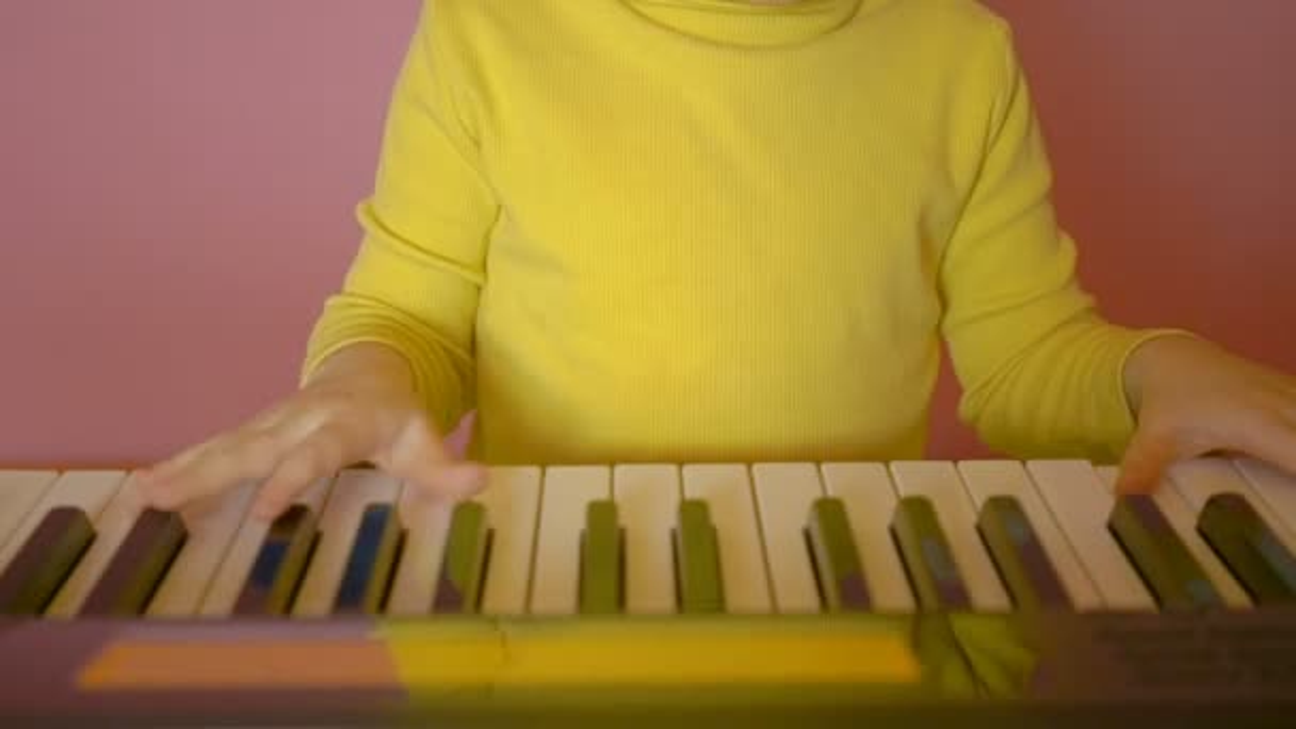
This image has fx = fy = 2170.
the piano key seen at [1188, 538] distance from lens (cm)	67.9
